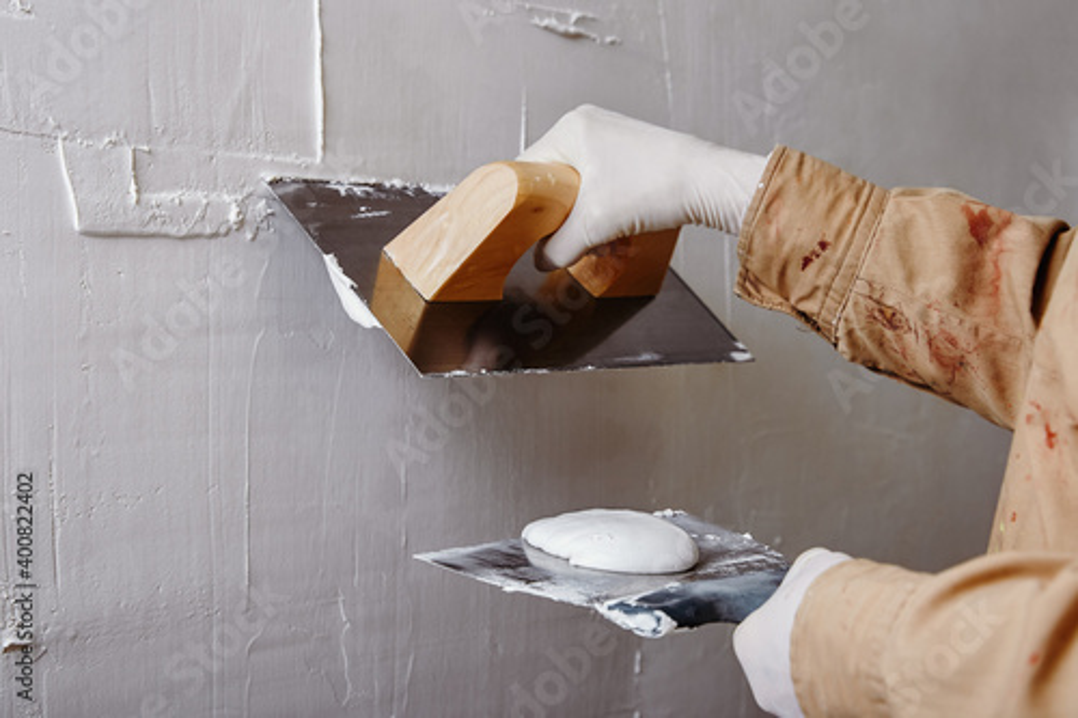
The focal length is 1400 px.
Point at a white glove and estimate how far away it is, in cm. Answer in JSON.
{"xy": [641, 182], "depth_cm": 77.5}
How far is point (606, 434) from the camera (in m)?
0.995
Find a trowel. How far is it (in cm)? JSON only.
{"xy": [492, 274], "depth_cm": 75.7}
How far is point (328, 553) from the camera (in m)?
0.879
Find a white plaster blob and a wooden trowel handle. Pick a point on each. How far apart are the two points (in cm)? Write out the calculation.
White plaster blob: pixel (615, 542), depth ≈ 74.5 cm
Wooden trowel handle: pixel (509, 229), depth ≈ 73.3 cm
Gap across the image ≈ 17.4 cm
Depth gap = 74.5 − 73.3 = 1.2 cm
Distance = √(gap across the image² + depth gap²) = √(17.4² + 1.2²) = 17.4 cm
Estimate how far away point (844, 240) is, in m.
0.761
